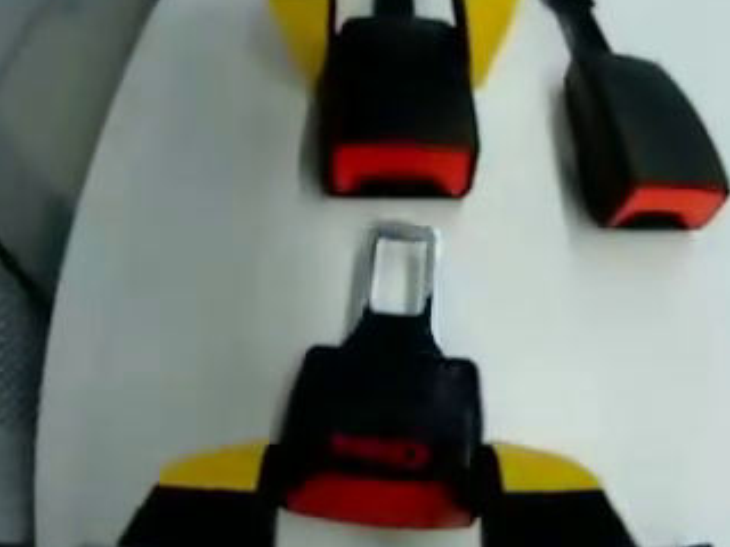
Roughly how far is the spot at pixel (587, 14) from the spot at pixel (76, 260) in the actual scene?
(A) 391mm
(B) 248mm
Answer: (B) 248mm
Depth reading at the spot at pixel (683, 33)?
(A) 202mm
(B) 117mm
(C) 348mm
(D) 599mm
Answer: (A) 202mm
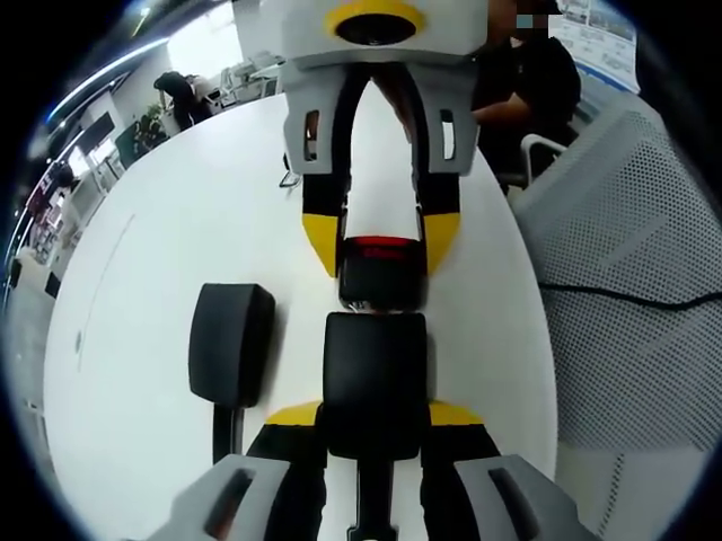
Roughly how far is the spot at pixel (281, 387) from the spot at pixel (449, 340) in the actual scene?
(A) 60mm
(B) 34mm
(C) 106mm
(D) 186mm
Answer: (C) 106mm
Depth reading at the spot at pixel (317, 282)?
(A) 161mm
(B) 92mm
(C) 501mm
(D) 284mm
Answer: (A) 161mm
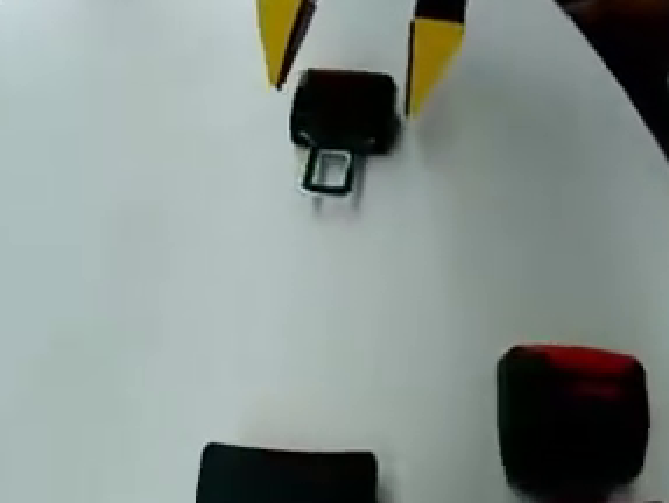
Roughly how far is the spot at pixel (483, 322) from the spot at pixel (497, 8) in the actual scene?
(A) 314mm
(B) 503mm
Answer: (A) 314mm
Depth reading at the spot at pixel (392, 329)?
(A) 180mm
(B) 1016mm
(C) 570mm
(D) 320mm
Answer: (A) 180mm
